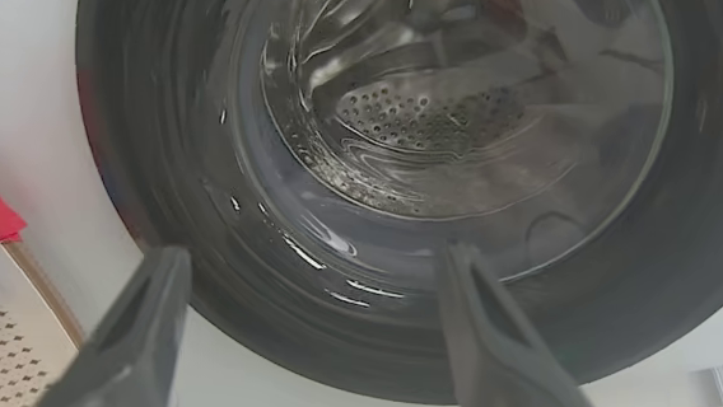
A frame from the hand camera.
Prompt: Depth reading at pixel 341,291?
[A] 20.4 inches [B] 213.9 inches [C] 97.7 inches [D] 44.6 inches
Response: [A] 20.4 inches

Prompt: If you measured straight from pixel 293,99 to pixel 625,101 with a ruler, what would you get?
[A] 16.7 inches [B] 9.5 inches
Response: [B] 9.5 inches

Prompt: How far into the scene is pixel 293,99, counting from the camera?
[A] 89.6 inches [B] 193.4 inches [C] 41.5 inches [D] 19.3 inches
Response: [D] 19.3 inches

Prompt: Give me the range from the camera to pixel 173,8.
[A] 6.9 inches [B] 10.5 inches [C] 15.8 inches
Response: [C] 15.8 inches

